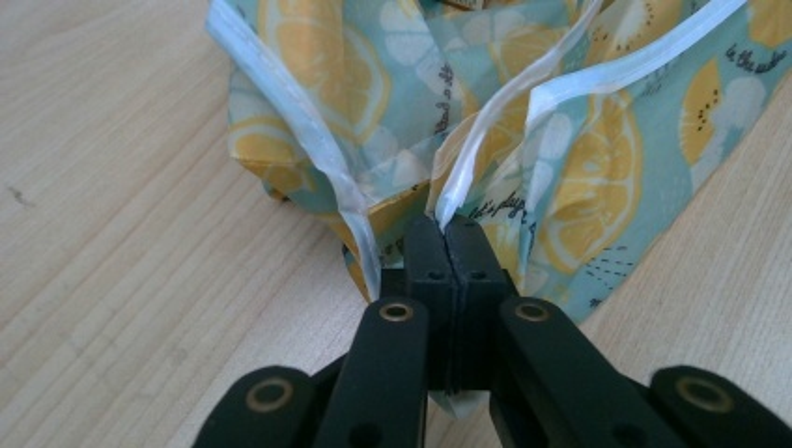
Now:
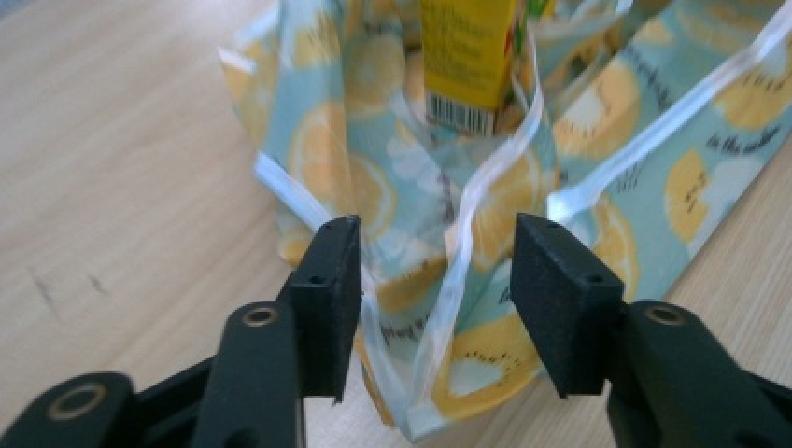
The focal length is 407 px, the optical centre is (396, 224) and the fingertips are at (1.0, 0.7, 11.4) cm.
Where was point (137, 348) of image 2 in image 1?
[79, 262]
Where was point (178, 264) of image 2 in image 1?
[119, 166]
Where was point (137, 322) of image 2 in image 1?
[76, 233]
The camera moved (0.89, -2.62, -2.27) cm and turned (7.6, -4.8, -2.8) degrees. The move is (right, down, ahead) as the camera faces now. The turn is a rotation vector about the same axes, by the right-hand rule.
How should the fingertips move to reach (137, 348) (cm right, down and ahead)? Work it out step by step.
Match in image 1: (79, 262)
Lens distortion: small
With the camera's turn undone = (79, 262) rotated by (-7.6, 4.8, 2.8) degrees = (123, 299)
Parallax in y = 299 - 348 = -49 px
Pixels from centre = 299 - 224 = 75 px
Depth = (focal length * move down - pixels from centre * move ahead) / parallax = (407 * (-2.62) - 75 * (-2.27)) / (-49) = (-1066.34 - (-170.25)) / (-49) = -896.09 / (-49) = 18.3 cm
Right of the camera = (x - centre x) * depth / focal length = (137 - 396) * 18.3 / 407 = -11.6 cm
Down from the camera = (y - centre y) * depth / focal length = (348 - 224) * 18.3 / 407 = 5.6 cm
From the fingertips = (right, down, depth) - fingertips = (-11.6, 5.6, 18.3) - (1.0, 0.7, 11.4) = (-12.6, 4.9, 6.9) cm
Between the fingers? no
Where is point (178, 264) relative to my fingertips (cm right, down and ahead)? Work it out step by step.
Match in image 1: (119, 166)
Lens distortion: small
With the camera's turn undone = (119, 166) rotated by (-7.6, 4.8, 2.8) degrees = (171, 210)
Parallax in y = 210 - 264 = -54 px
Pixels from centre = 210 - 224 = -14 px
Depth = (focal length * move down - pixels from centre * move ahead) / parallax = (407 * (-2.62) - (-14) * (-2.27)) / (-54) = (-1066.34 - 31.78) / (-54) = -1098.12 / (-54) = 20.3 cm
Right of the camera = (x - centre x) * depth / focal length = (178 - 396) * 20.3 / 407 = -10.9 cm
Down from the camera = (y - centre y) * depth / focal length = (264 - 224) * 20.3 / 407 = 2.0 cm
From the fingertips = (right, down, depth) - fingertips = (-10.9, 2.0, 20.3) - (1.0, 0.7, 11.4) = (-11.9, 1.3, 8.9) cm
Between the fingers? no
